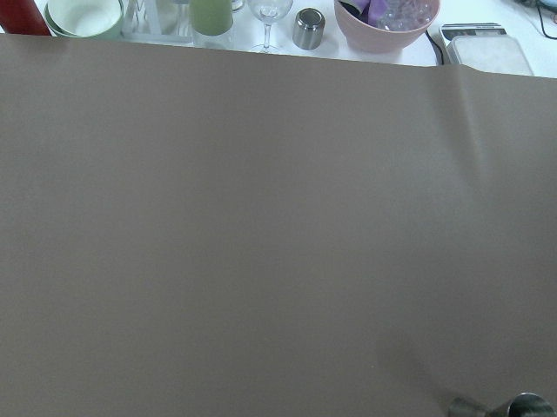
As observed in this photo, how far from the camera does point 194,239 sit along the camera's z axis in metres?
0.51

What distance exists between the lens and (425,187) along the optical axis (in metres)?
0.57

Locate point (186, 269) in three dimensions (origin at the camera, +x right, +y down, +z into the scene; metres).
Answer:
(-0.112, 0.072, 0.493)

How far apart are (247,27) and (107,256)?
1.678ft

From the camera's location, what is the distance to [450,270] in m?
0.52

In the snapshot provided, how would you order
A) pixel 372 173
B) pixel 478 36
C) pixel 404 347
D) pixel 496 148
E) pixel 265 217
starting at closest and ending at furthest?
pixel 404 347 < pixel 265 217 < pixel 372 173 < pixel 496 148 < pixel 478 36

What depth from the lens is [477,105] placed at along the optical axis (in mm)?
637

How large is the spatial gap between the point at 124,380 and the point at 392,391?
0.30 metres

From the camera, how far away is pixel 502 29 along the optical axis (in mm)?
820

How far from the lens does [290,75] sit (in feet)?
2.06

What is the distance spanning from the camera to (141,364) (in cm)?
44.6

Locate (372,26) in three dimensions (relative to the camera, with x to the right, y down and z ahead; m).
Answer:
(0.164, -0.322, 0.706)

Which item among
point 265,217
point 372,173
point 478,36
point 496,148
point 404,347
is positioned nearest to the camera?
point 404,347

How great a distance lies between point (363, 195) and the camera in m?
0.56

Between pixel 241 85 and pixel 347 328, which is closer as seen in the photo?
pixel 347 328

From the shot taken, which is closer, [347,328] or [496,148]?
[347,328]

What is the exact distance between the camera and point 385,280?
1.674ft

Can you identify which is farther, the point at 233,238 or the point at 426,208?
the point at 426,208

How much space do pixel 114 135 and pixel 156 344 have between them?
290 mm

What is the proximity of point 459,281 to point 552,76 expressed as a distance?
0.58 m

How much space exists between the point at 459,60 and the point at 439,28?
0.10 meters

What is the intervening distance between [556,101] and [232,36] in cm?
54.7

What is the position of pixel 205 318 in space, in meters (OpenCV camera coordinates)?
(-0.085, 0.126, 0.472)
